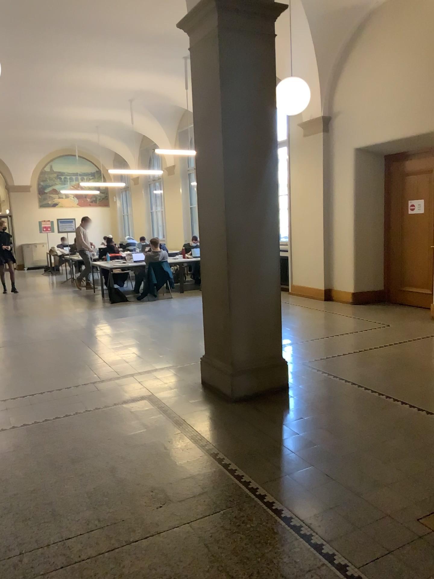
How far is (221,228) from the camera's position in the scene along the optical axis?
13.3ft

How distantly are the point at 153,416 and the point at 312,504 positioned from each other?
165 cm

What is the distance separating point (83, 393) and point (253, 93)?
10.1 ft

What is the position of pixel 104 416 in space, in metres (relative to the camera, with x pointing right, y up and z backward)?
(-0.92, -1.09, -3.93)

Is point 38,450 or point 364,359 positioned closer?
point 38,450

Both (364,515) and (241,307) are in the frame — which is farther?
(241,307)

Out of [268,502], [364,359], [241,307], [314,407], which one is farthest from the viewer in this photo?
[364,359]

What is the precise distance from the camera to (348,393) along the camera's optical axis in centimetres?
414

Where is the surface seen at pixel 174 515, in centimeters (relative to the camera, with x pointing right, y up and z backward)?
(-22, -124, -256)

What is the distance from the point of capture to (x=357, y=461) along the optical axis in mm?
3023

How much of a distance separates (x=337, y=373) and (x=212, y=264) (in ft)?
5.42

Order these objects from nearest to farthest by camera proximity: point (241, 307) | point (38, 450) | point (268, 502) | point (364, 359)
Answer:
point (268, 502)
point (38, 450)
point (241, 307)
point (364, 359)

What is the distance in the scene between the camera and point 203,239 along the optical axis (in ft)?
13.6

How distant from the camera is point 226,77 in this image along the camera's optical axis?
388 cm

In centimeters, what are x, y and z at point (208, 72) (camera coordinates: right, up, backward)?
(-7, 173, -394)

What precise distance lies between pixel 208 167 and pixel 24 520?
9.21ft

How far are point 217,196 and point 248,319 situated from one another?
1082mm

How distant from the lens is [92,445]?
341 cm

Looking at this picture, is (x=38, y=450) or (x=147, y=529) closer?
(x=147, y=529)

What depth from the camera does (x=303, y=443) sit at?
3.30 meters

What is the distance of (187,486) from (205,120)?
285 centimetres

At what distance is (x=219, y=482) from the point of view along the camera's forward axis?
2871 millimetres

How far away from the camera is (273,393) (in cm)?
425
